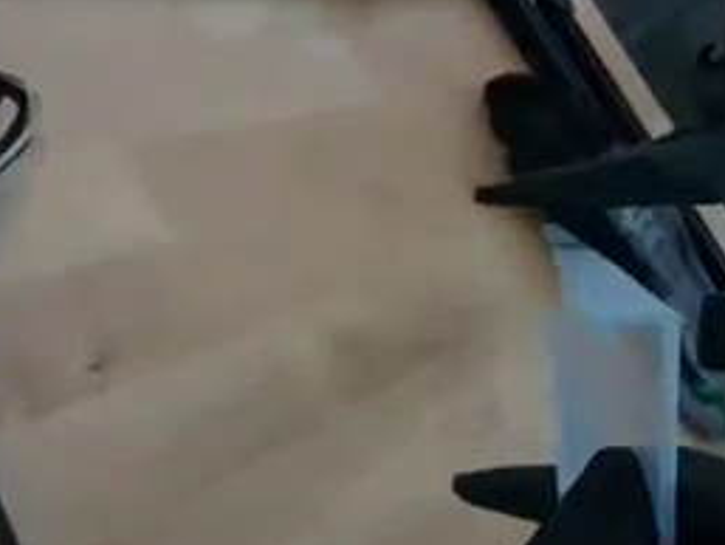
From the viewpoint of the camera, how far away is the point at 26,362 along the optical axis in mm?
308

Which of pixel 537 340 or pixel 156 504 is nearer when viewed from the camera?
pixel 156 504

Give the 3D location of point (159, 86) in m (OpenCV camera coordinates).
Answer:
(-0.080, -0.076, 0.408)

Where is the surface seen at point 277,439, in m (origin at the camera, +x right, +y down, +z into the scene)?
(-0.029, 0.062, 0.348)

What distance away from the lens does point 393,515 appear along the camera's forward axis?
0.36 m

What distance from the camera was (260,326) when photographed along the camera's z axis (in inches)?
14.68

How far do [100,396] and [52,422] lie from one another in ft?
0.06

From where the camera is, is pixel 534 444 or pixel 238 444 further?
pixel 534 444

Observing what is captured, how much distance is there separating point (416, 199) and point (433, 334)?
82 mm

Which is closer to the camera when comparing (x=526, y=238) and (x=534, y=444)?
(x=534, y=444)

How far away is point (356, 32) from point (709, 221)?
1.036ft

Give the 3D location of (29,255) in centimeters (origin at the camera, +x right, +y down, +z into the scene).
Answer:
(-10.5, -0.5, 32.9)

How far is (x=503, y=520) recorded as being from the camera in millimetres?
396

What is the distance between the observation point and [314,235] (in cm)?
41.8

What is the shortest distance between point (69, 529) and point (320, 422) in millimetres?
105

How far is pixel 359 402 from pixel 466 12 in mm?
342

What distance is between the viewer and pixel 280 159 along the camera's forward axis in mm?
431

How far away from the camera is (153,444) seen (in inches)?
12.51

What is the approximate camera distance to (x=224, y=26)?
1.490ft

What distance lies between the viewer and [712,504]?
2.91 inches

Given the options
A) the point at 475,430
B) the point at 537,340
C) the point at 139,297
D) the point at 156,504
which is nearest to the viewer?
the point at 156,504

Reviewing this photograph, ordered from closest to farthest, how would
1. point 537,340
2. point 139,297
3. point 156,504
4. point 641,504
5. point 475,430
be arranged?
point 641,504, point 156,504, point 139,297, point 475,430, point 537,340

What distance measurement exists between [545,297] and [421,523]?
0.18 metres
